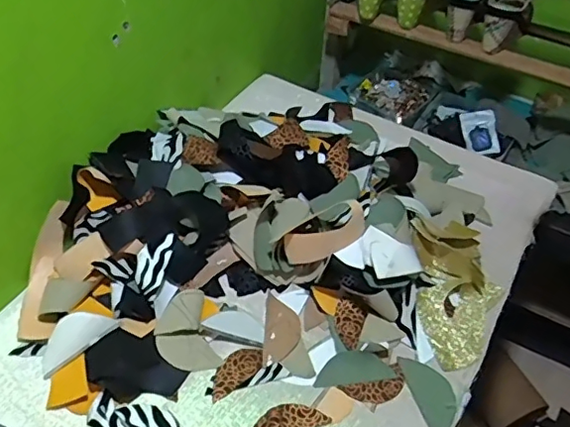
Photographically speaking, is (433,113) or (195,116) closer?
(195,116)

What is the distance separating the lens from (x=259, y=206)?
0.82 metres

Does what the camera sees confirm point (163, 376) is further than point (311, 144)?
No

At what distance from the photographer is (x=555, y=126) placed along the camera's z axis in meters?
1.18

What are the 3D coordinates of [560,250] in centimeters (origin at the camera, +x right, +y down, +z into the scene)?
(55.4, 7.4, 110.5)

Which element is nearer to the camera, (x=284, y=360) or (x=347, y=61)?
(x=284, y=360)

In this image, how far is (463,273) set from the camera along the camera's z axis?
806 millimetres

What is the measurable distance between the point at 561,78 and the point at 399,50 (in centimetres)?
50.2

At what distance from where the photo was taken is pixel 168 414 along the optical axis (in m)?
0.67

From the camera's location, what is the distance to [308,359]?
72.9cm

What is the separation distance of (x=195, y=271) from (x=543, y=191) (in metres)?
0.61

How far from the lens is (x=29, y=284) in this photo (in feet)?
2.52

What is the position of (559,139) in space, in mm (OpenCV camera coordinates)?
(584, -158, 1173)

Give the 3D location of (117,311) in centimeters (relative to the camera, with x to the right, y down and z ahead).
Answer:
(-22.3, 13.1, 73.4)

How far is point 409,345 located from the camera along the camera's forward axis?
2.467ft

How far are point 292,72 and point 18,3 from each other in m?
0.71

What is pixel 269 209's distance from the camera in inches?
32.08

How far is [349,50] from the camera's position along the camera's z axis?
1396 millimetres

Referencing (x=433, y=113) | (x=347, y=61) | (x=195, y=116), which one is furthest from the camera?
(x=347, y=61)

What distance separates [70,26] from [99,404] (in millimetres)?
460

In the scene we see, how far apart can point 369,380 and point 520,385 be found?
87.2cm

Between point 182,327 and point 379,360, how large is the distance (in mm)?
263

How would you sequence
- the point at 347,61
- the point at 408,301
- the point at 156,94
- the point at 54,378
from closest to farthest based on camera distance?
the point at 54,378
the point at 408,301
the point at 156,94
the point at 347,61
